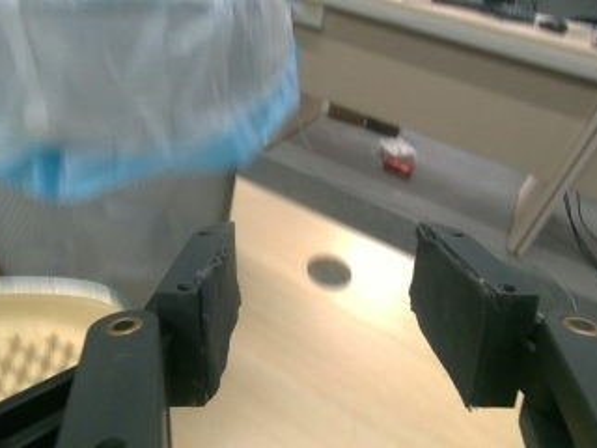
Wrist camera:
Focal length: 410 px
Depth ordering question: the bag at 83,84 in front of the point at 357,139 relative to the camera? True or false?
true
Estimate the distance between the camera and the point at 532,411.
6.9 cm
In this picture, how far from the camera is the point at 118,200?
24.1 cm
